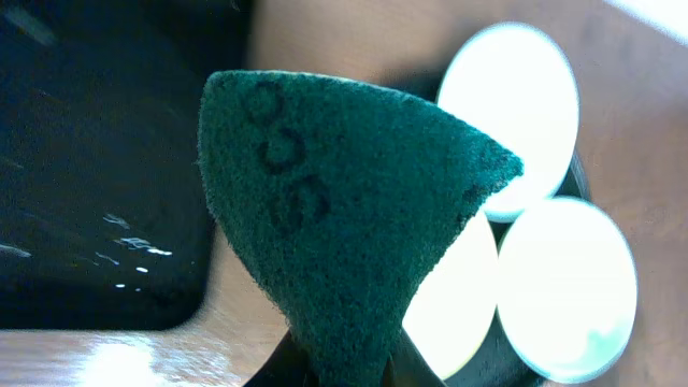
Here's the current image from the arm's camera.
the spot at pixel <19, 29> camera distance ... 23 cm
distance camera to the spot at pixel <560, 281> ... 40 cm
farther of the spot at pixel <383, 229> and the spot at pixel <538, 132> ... the spot at pixel <538, 132>
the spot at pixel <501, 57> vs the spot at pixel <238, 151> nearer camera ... the spot at pixel <238, 151>
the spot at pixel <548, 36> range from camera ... 43 cm
